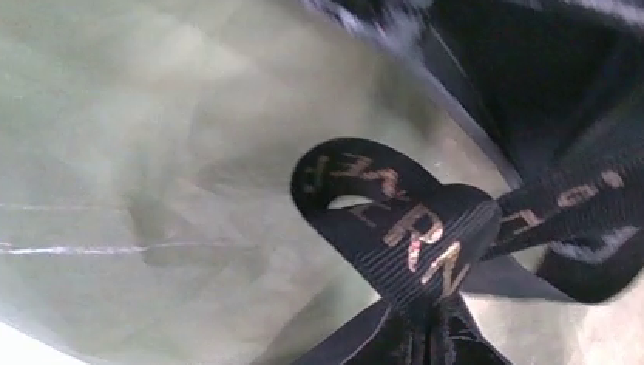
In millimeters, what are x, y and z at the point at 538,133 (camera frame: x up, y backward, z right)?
(9, -124, 42)

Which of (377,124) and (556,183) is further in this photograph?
(377,124)

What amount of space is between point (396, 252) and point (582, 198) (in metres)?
0.037

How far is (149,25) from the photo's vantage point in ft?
0.535

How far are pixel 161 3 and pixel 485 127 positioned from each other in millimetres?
82

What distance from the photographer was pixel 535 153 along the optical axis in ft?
0.418

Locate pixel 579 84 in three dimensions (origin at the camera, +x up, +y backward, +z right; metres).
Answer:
(0.018, -0.113, 0.046)

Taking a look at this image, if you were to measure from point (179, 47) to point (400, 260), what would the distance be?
79 mm

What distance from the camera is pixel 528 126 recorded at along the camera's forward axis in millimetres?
124

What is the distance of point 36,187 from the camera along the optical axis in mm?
173

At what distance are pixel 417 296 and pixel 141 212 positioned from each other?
0.285 feet

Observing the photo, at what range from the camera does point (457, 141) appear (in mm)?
170

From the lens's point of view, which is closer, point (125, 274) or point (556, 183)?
point (556, 183)

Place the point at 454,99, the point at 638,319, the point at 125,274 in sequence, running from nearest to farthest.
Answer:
the point at 454,99 < the point at 638,319 < the point at 125,274

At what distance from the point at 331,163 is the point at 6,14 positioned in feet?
0.257

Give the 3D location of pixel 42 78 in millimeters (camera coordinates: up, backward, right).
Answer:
(23, -164, -62)

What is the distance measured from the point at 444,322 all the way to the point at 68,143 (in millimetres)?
104

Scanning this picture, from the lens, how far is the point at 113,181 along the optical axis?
0.175 m

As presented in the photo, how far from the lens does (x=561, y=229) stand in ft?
0.411

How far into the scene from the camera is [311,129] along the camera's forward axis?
17.5 centimetres

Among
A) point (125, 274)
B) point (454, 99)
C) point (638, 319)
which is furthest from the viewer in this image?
point (125, 274)

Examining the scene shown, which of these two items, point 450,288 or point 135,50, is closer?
point 450,288

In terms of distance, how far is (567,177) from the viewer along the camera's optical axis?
0.385ft
